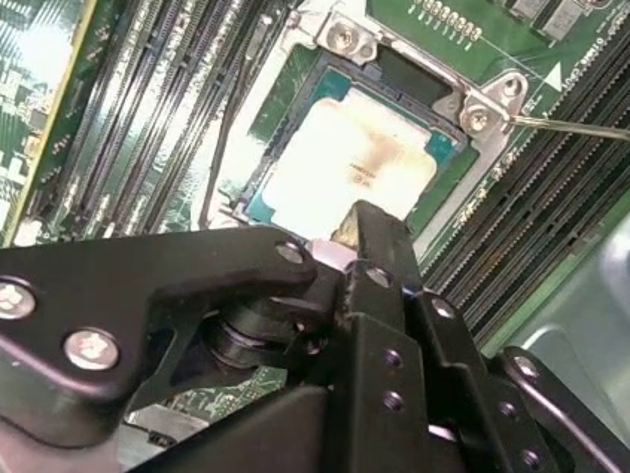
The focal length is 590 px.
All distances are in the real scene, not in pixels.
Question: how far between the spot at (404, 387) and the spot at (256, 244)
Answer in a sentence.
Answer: The distance of the spot at (404, 387) from the spot at (256, 244) is about 4.0 centimeters.

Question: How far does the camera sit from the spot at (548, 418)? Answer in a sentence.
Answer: The camera's distance to the spot at (548, 418) comes out to 10.6 centimeters.

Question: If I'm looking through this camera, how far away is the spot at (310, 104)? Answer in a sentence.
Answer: The estimated depth of the spot at (310, 104) from the camera is 17.3 centimeters.

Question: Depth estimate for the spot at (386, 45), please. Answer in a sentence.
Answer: In this image, the depth of the spot at (386, 45) is roughly 16.6 centimeters.

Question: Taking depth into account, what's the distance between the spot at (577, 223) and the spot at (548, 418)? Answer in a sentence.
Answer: Between the spot at (577, 223) and the spot at (548, 418), the distance is 11.1 centimeters.

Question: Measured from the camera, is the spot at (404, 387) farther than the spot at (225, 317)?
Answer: no

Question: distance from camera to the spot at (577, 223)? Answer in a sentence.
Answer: Seen from the camera, the spot at (577, 223) lies at a depth of 19.9 centimeters.

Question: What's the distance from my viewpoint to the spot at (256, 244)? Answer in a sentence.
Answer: In camera coordinates, the spot at (256, 244) has a depth of 11.0 centimeters.

